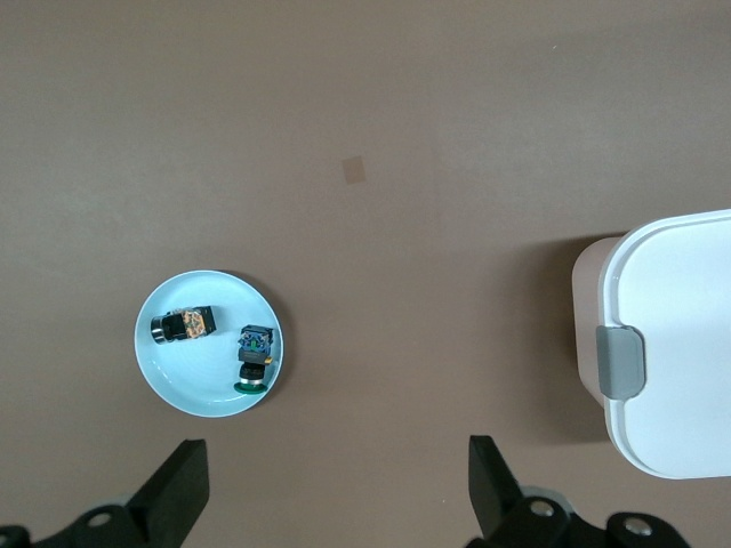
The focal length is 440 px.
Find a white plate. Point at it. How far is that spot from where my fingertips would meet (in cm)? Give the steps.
Where the fingertips would meet: pixel (341, 446), depth ~ 16.4 cm
White plate: pixel (191, 373), depth ~ 55.8 cm
Forward = object depth - fingertip depth = 55.8 - 16.4 = 39.4 cm
Right of the fingertips ~ -21.5 cm
Down from the fingertips ~ 5.8 cm
Straight-line distance = sqrt(forward**2 + right**2 + down**2) = sqrt(39.4**2 + (-21.5)**2 + 5.8**2) = 45.3 cm
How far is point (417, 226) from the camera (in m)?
0.527
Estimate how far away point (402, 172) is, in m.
0.520
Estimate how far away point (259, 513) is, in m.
0.582
